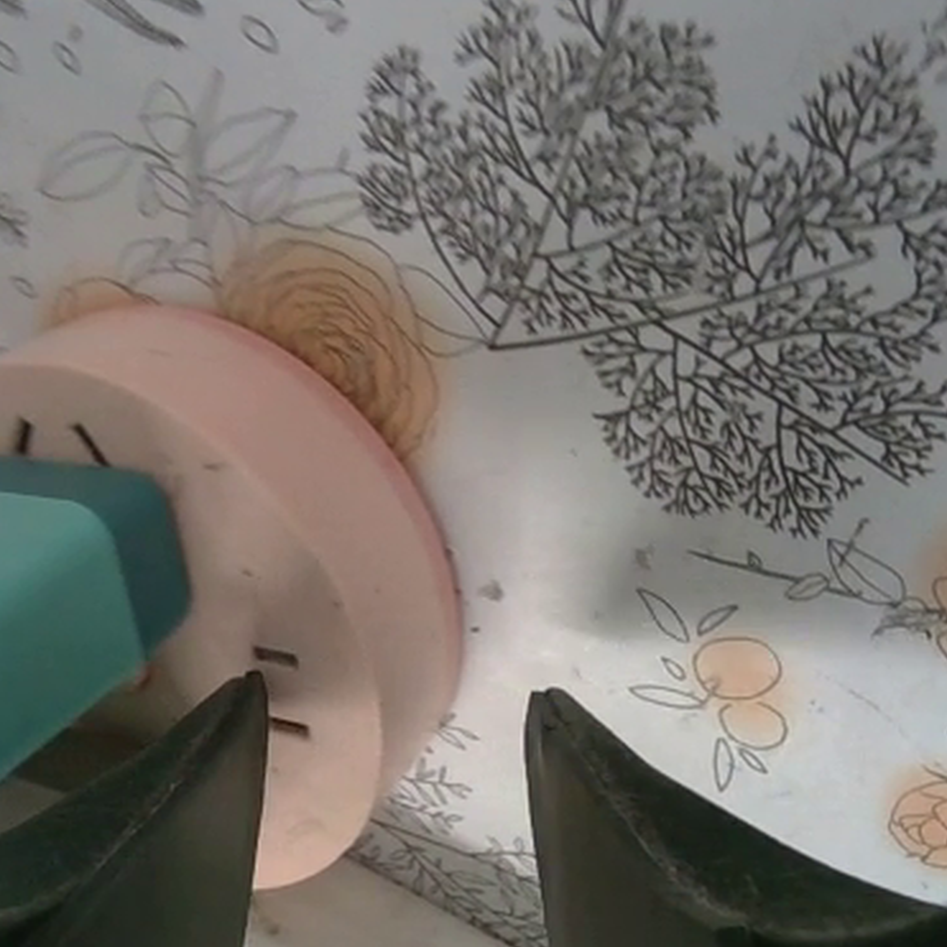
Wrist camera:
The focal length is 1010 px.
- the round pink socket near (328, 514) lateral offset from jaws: 0.4 inches left
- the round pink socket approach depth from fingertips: 0.6 inches
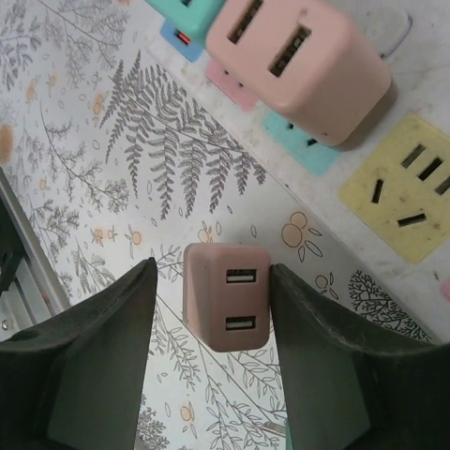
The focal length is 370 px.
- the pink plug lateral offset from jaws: 0.2 inches right
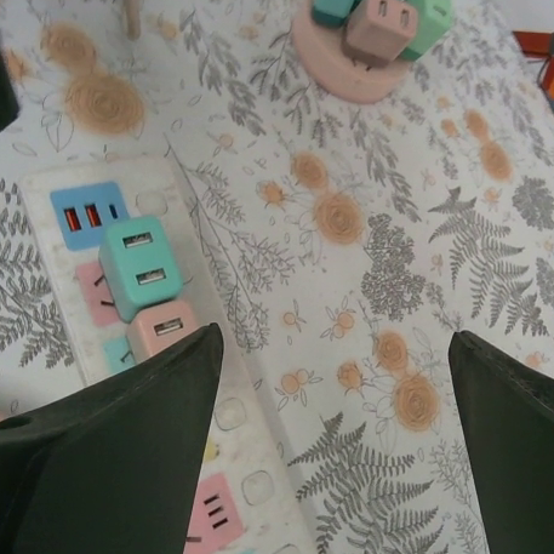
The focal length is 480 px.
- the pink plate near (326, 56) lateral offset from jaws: 0.4 inches left
